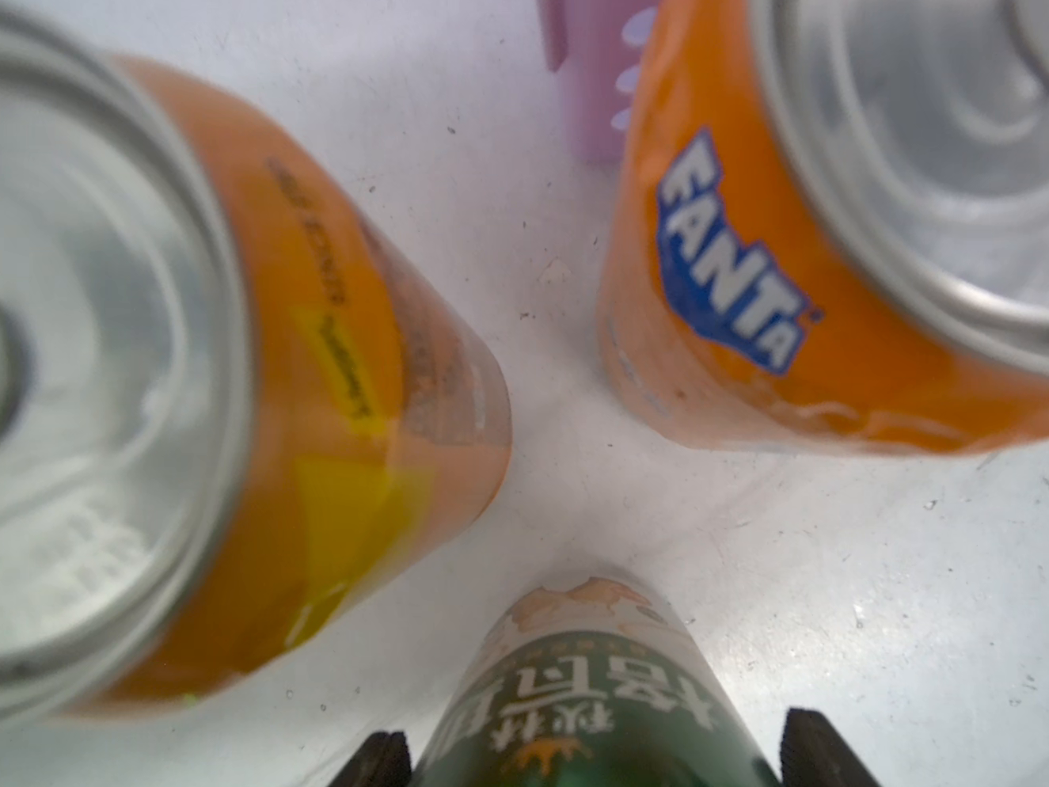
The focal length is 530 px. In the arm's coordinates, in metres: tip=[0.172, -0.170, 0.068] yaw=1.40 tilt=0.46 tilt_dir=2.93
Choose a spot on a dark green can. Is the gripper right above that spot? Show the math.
Dark green can: pixel (591, 679)
Where the gripper would land: (557, 635)
Gap right in the picture: about 0.005 m
Gap up in the picture: about 0.019 m, after correcting for the viewing angle (in raw pixels, the point is below the landing spot)
Picture right, in the arm's axes = (cos(yaw), sin(yaw)) = (cos(1.40), sin(1.40)) = (0.170, 0.985)
Picture up, in the arm's axes = (-sin(yaw), cos(yaw)) = (-0.985, 0.170)
Move = gap right * picture right + gap up * picture up = 0.005 * (0.170, 0.985) + 0.019 * (-0.985, 0.170) = (-0.018, 0.008) m
Goal = tip + move = (0.172, -0.170) + (-0.018, 0.008) = (0.154, -0.162) m
Distance to move = sqrt((-0.018)^2 + 0.008^2) = 0.01970 m
Lined up (within 0.02 m)? 0.01970 < 0.02, so yes
